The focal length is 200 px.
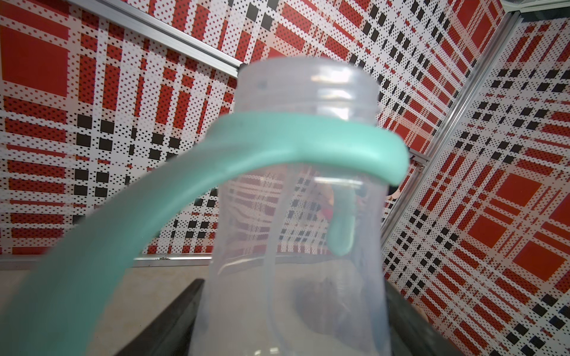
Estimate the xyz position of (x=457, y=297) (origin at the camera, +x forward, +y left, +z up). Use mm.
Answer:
(661, -559, -378)

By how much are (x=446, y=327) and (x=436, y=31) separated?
0.87 meters

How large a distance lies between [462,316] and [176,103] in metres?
0.99

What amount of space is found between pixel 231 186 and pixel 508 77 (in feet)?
3.21

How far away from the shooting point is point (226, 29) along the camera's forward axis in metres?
0.37

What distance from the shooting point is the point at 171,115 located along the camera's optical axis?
40.3cm

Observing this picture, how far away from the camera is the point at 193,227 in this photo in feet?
1.78

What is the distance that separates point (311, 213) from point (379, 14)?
0.59m

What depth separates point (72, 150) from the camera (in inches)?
14.37

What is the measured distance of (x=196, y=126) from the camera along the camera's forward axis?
0.43 meters

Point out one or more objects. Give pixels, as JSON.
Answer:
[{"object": "clear baby bottle", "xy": [296, 246]}]

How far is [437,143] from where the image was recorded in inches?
30.04

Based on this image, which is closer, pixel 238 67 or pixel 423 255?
pixel 238 67

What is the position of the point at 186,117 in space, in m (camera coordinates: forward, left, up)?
(0.416, 0.210, 0.114)

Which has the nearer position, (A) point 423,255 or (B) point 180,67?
(B) point 180,67

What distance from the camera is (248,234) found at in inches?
2.61

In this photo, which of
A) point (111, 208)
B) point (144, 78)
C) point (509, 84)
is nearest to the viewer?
point (111, 208)

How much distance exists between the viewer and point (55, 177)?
37.2 cm
